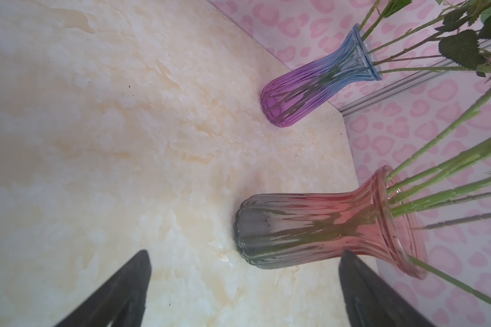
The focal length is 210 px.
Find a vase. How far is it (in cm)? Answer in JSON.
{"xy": [293, 94], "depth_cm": 43.1}
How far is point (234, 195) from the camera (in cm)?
34.6
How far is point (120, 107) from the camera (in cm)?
26.4
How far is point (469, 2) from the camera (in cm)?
23.4
